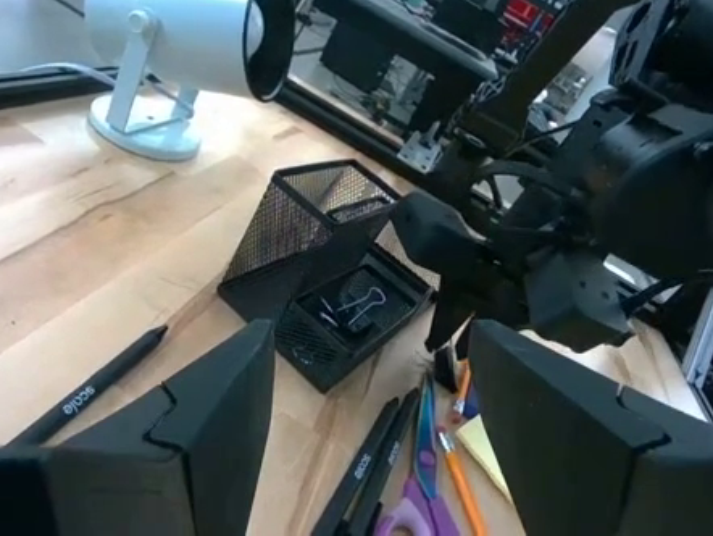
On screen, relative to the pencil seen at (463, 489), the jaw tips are higher.
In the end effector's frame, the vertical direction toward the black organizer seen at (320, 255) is down.
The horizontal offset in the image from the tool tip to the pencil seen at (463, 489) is 3 inches right.
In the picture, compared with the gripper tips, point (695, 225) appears higher.
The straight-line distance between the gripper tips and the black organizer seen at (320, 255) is 9 inches.
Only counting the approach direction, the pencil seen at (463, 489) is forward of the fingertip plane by 6 inches.
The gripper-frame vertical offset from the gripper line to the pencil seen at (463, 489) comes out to 7 inches down.
